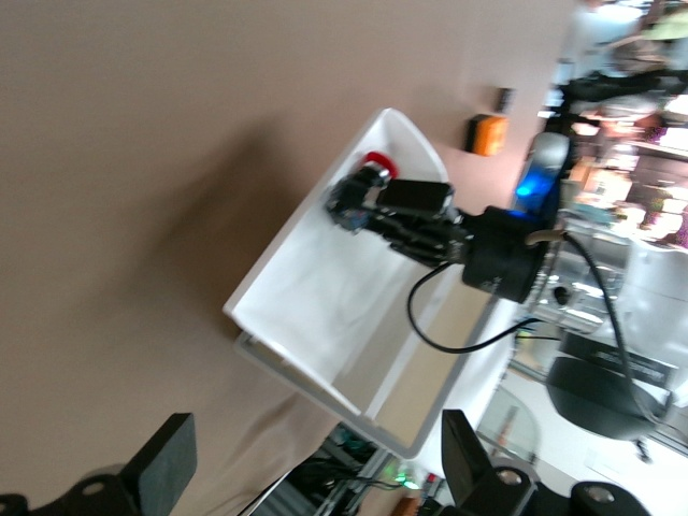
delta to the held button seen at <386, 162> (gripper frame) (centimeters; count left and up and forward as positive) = (-4.8, 13.8, 26.0)
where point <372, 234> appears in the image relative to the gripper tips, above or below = above
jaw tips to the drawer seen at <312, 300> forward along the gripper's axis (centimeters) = 27.9
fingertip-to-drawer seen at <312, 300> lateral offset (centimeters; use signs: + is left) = 2.7
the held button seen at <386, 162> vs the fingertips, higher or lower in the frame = higher
